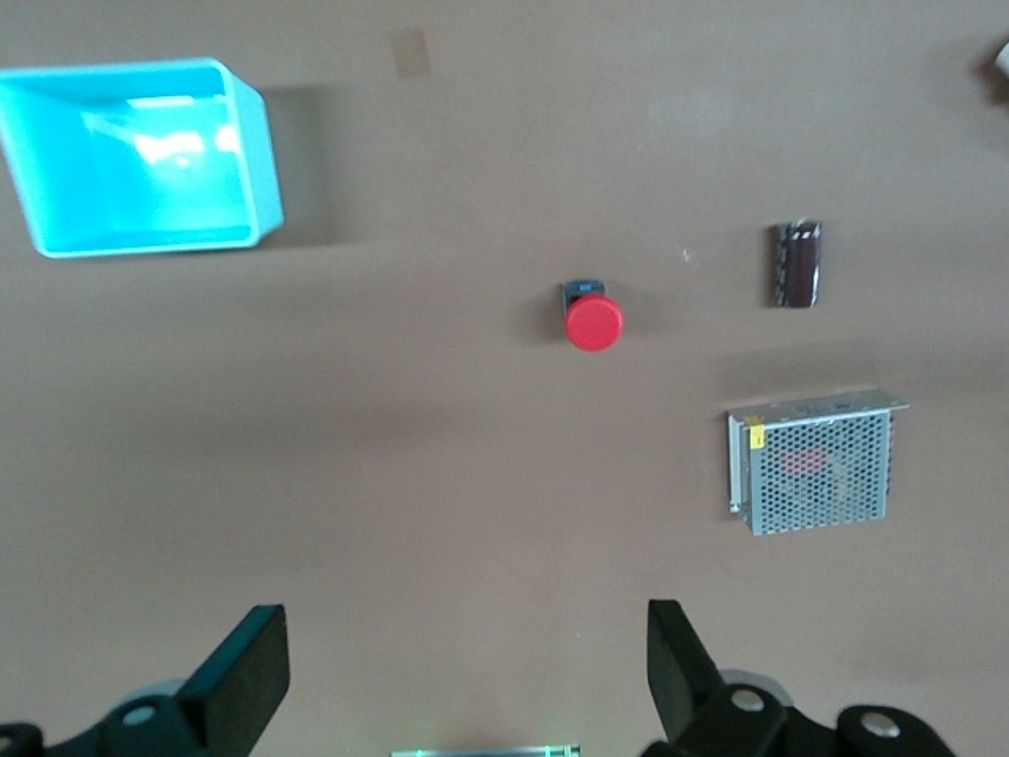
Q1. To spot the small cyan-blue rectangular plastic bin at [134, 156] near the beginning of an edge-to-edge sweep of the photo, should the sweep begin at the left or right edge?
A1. left

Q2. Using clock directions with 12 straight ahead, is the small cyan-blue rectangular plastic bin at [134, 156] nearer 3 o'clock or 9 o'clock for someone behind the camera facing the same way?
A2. 9 o'clock

